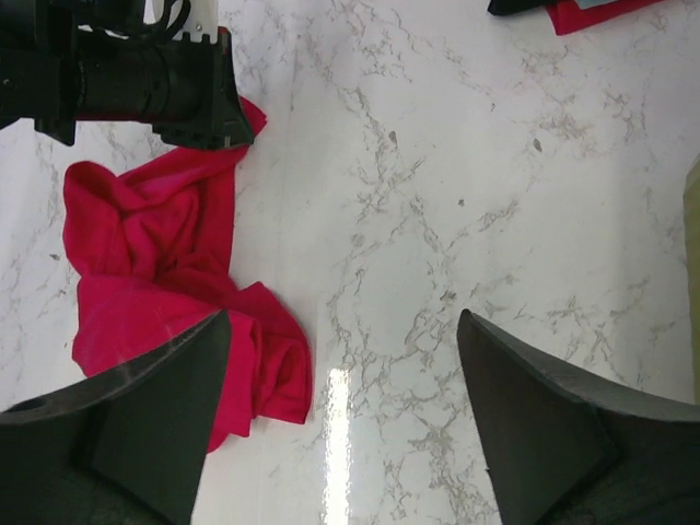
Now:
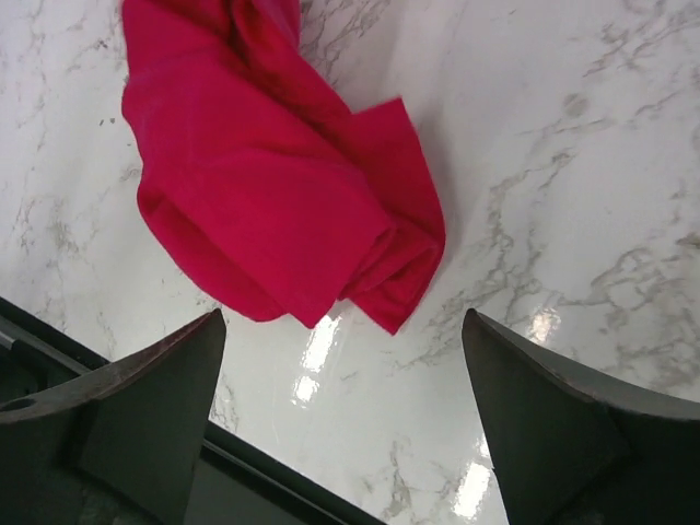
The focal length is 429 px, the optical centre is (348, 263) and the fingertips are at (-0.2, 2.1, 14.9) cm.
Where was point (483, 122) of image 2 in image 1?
[310, 267]
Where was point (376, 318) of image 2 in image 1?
[286, 418]
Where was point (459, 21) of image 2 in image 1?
[281, 214]
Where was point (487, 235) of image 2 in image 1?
[334, 334]
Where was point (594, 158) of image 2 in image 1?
[378, 266]
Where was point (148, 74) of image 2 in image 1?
[90, 317]
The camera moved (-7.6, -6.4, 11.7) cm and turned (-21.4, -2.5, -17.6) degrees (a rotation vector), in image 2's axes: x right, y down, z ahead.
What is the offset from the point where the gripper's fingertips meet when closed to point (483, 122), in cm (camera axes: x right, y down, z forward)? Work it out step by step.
In image 1: (310, 267)
Lens distortion: small
Corrected for the turn = (310, 267) rotated by (21.4, 2.5, 17.6) degrees = (353, 92)
Shift in x = 353 - 483 = -130 px
Pixels from centre = 353 - 348 = 5 px
Depth = (focal length × move right - pixels from centre × move ahead) / shift = (429 × (-7.6) - 5 × 11.7) / (-130) = (-3260.4 - 58.5) / (-130) = -3318.9 / (-130) = 25.5 cm
Right of the camera = (x - centre x) × depth / focal length = (483 - 348) × 25.5 / 429 = 8.0 cm
Down from the camera = (y - centre y) × depth / focal length = (122 - 263) × 25.5 / 429 = -8.4 cm
Offset = (right, down, depth) - fingertips = (8.0, -8.4, 25.5) - (-0.2, 2.1, 14.9) = (8.2, -10.5, 10.6) cm
Between the fingers? no
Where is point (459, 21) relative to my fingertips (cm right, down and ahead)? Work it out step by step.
In image 1: (281, 214)
Lens distortion: small
Corrected for the turn = (281, 214) rotated by (21.4, 2.5, 17.6) degrees = (339, 21)
Shift in x = 339 - 459 = -120 px
Pixels from centre = 339 - 348 = -9 px
Depth = (focal length × move right - pixels from centre × move ahead) / shift = (429 × (-7.6) - (-9) × 11.7) / (-120) = (-3260.4 - (-105.3)) / (-120) = -3155.1 / (-120) = 26.3 cm
Right of the camera ≈ 6.9 cm
Down from the camera ≈ -15.0 cm
Offset = (right, down, depth) - fingertips = (6.9, -15.0, 26.3) - (-0.2, 2.1, 14.9) = (7.1, -17.1, 11.4) cm
Between the fingers? no
